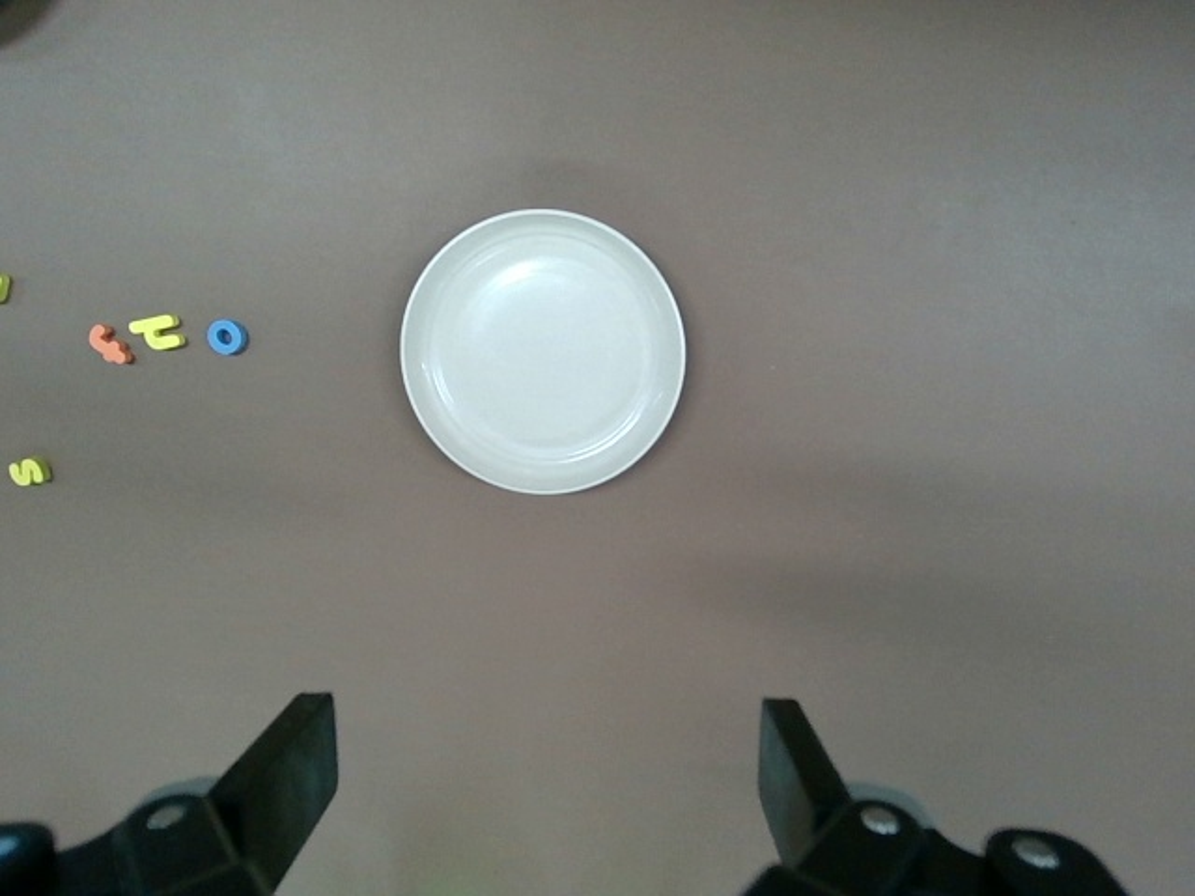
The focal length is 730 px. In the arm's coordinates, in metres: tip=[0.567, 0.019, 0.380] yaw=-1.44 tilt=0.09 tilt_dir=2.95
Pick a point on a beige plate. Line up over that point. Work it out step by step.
Beige plate: at (544, 351)
Going straight down, the gripper lands at: (597, 427)
Gap right in the image ≈ -0.038 m
Gap up in the image ≈ 0.055 m
Image right, in the arm's axes = (cos(yaw), sin(yaw)) = (cos(-1.44), sin(-1.44)) = (0.130, -0.991)
Image up, in the arm's axes = (-sin(yaw), cos(yaw)) = (0.991, 0.130)
Move = gap right × image right + gap up × image up = -0.038 × (0.130, -0.991) + 0.055 × (0.991, 0.130) = (0.050, 0.045) m
Target = tip + move = (0.567, 0.019) + (0.050, 0.045) = (0.617, 0.064) m
Distance to move = √(0.050² + 0.045²) = 0.067 m
Already lined up (within 0.02 m)? 0.067 ≥ 0.02, so no
